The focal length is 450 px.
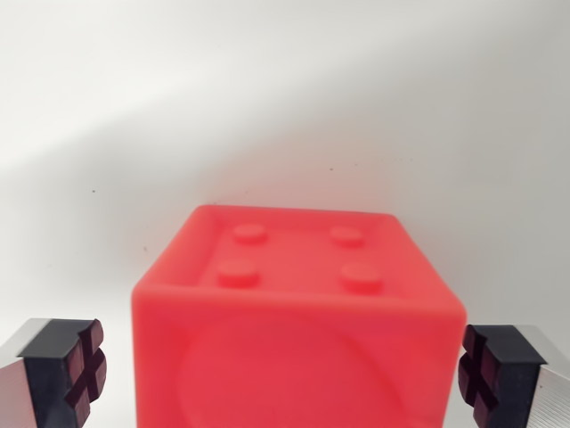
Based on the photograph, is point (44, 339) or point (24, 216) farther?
point (24, 216)

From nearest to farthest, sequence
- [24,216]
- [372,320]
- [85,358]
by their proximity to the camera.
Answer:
[372,320]
[85,358]
[24,216]

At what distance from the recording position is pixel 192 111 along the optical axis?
111 millimetres

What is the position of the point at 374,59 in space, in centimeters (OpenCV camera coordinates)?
(2.0, -3.7, 10.7)

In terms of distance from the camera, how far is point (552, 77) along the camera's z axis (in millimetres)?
108

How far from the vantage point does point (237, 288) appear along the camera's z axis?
0.077 meters

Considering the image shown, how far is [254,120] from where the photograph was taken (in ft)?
0.365

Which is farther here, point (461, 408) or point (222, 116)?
point (461, 408)

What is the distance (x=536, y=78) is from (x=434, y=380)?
0.249 feet

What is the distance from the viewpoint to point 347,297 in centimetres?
7.5

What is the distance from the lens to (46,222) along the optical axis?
0.120 metres

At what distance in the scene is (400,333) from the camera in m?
0.074

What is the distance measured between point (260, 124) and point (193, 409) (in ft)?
0.216

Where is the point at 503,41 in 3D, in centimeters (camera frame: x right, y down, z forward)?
(4.9, -4.0, 10.5)

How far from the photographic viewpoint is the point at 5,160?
0.115 meters

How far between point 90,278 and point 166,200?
3.2 centimetres

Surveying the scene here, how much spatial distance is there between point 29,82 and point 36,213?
3.3 centimetres

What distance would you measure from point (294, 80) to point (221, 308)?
0.060 meters

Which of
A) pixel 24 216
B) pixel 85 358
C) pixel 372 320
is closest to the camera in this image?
pixel 372 320

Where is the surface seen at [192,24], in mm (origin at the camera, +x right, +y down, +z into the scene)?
(-23, -44, 105)

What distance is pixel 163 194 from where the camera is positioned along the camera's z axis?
117 mm

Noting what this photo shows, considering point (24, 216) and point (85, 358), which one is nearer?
point (85, 358)
